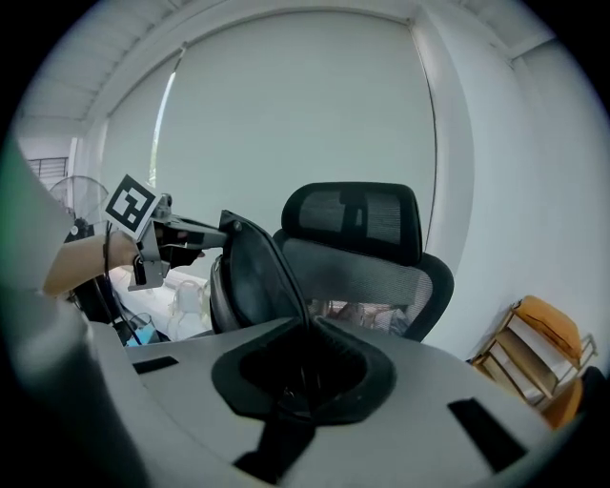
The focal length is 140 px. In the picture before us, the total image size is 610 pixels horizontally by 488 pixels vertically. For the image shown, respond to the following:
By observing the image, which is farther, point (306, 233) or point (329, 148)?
point (329, 148)

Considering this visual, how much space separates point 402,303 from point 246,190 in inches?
30.89

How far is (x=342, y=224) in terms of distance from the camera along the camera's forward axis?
1.238 feet

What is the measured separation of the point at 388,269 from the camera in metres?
0.336

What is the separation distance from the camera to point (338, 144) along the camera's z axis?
1.902 feet

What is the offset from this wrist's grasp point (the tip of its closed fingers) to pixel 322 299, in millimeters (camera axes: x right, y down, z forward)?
(62, 127, 353)

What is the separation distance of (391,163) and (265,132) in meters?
0.628

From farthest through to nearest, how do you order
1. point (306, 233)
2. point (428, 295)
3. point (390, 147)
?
point (390, 147)
point (306, 233)
point (428, 295)

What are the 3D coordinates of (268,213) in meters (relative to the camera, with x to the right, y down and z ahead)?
(-0.188, -0.162, 0.694)

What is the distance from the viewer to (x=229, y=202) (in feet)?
2.292

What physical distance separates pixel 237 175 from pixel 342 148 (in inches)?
20.95

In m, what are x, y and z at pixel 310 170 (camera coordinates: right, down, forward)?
(0.019, -0.350, 0.624)

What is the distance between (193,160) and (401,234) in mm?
1063

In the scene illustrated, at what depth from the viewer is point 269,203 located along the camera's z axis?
26.82 inches

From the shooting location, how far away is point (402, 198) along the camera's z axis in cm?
26.3

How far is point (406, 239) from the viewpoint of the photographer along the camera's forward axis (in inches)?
10.39

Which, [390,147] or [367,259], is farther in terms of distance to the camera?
[390,147]

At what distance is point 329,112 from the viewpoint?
538mm

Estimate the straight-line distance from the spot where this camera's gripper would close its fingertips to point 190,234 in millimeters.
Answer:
199

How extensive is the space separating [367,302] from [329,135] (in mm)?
703

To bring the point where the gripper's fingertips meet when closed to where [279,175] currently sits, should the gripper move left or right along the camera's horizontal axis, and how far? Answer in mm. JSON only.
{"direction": "left", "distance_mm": 119}

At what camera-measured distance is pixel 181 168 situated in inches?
26.27

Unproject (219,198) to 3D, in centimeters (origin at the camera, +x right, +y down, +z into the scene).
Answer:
(-47.1, -25.6, 69.9)

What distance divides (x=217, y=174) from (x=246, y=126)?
0.297m

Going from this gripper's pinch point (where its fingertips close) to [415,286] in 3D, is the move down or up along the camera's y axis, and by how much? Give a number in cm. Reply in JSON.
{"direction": "down", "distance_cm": 4.7}

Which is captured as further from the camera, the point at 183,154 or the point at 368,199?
the point at 183,154

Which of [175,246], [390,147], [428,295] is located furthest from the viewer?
[390,147]
